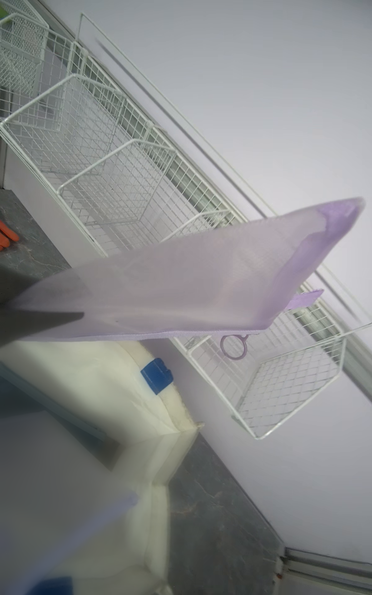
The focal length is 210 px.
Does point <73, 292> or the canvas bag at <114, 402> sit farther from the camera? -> The canvas bag at <114, 402>
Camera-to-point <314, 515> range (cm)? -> About 40.5 cm
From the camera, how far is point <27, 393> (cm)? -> About 34.4 cm
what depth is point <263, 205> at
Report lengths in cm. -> About 28.6 cm
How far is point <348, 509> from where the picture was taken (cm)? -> About 36.3 cm
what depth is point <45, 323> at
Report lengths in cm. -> About 7.1 cm
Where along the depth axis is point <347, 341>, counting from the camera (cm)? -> About 27.6 cm
